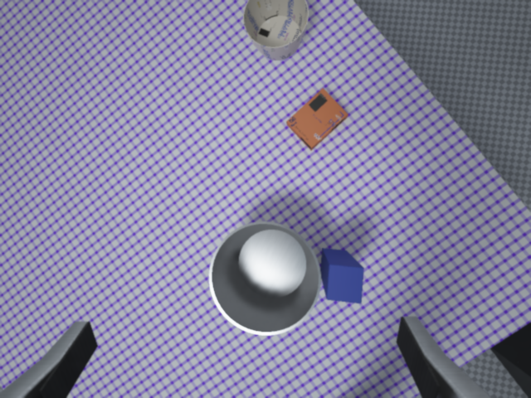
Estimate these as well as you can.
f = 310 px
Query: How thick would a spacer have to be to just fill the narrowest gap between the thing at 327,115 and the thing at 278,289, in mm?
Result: 165
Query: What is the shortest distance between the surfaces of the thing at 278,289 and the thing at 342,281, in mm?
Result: 6
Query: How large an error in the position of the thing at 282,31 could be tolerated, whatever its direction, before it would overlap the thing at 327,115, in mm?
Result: 93
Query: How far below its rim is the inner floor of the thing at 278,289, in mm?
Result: 128
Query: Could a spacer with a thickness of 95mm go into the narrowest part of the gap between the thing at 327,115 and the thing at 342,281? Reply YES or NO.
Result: YES.
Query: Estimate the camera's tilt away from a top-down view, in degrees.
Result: 7
